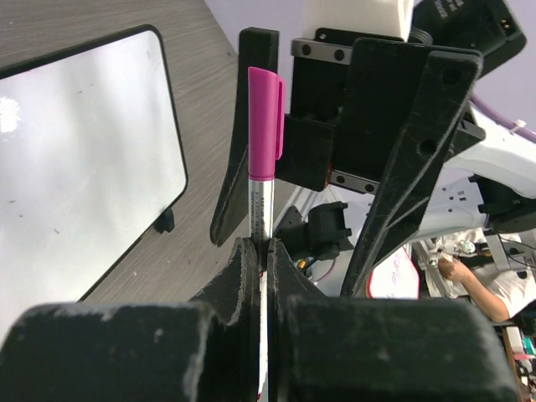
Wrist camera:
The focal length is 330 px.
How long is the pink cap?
Around 4.2 centimetres
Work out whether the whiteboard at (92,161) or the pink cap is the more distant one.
The whiteboard
